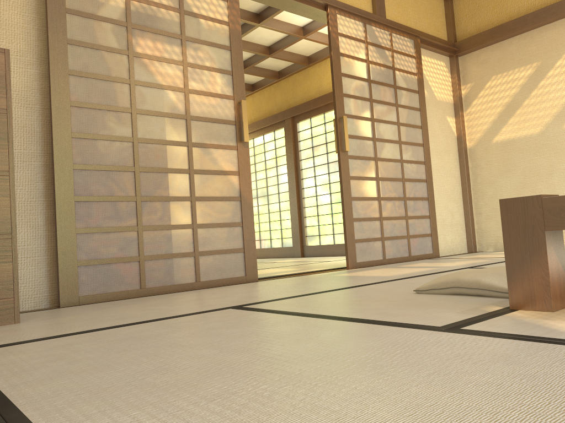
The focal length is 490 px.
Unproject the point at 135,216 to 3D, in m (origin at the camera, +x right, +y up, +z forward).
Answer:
(-0.88, -0.03, 2.94)

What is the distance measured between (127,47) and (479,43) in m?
3.91

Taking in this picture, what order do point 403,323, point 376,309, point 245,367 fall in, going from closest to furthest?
point 245,367, point 403,323, point 376,309

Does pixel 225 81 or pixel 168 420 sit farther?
pixel 225 81

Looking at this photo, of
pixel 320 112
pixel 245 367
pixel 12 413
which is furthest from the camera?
pixel 320 112

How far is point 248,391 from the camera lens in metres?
0.88

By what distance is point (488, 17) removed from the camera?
5.28 meters

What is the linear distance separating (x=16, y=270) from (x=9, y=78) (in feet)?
2.74

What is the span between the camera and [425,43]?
203 inches

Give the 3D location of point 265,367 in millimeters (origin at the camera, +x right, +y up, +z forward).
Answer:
(-36, -332, 1044)

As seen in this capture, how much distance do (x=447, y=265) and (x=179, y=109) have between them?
2.25 meters

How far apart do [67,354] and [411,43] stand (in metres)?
4.57

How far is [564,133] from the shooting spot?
15.5 feet

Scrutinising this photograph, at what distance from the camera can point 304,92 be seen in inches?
298

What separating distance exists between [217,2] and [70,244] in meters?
1.97

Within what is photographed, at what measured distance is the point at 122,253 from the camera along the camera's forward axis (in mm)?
2867

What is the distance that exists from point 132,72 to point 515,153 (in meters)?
3.96

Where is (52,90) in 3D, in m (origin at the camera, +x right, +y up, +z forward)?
(-1.27, 0.67, 2.69)

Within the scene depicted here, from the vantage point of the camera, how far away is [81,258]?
2720 mm

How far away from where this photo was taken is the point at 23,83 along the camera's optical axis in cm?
271

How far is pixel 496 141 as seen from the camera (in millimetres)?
5260

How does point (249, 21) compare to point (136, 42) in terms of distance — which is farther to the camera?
point (249, 21)

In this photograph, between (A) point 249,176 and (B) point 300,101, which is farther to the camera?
(B) point 300,101
